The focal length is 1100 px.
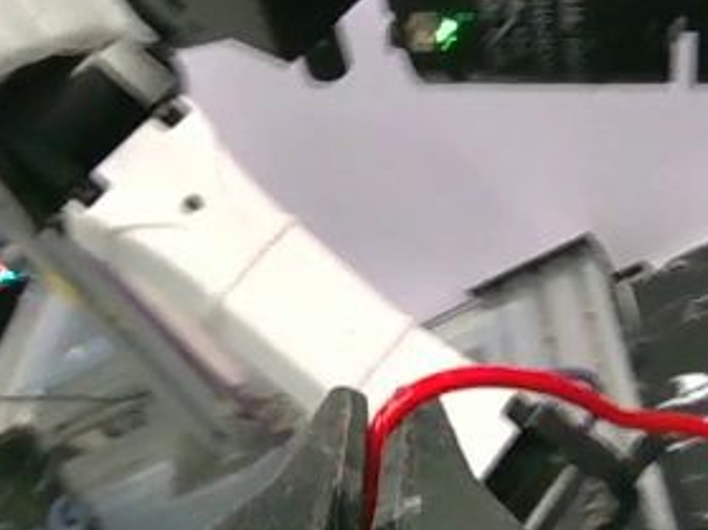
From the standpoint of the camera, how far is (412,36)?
0.190 meters

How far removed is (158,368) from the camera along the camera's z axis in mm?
793

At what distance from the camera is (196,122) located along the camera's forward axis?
45.4cm

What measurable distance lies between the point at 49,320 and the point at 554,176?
0.577 meters

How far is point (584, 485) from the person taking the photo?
0.437 m

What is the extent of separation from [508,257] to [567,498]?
364mm

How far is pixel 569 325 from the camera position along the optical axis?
2.352 ft

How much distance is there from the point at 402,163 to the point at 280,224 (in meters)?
0.287

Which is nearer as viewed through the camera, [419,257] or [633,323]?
[633,323]

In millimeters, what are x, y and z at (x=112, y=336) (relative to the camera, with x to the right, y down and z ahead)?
(-165, 50, 778)

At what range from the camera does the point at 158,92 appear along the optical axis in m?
0.452

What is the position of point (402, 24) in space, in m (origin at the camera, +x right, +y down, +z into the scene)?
(0.009, -0.041, 0.190)

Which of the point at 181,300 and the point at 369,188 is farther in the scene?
the point at 369,188

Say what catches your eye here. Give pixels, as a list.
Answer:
- red cables (678, 424)

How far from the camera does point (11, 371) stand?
105.5 cm

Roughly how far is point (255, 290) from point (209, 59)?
0.908 ft

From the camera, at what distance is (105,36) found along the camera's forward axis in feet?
1.054

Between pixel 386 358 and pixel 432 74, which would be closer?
pixel 432 74
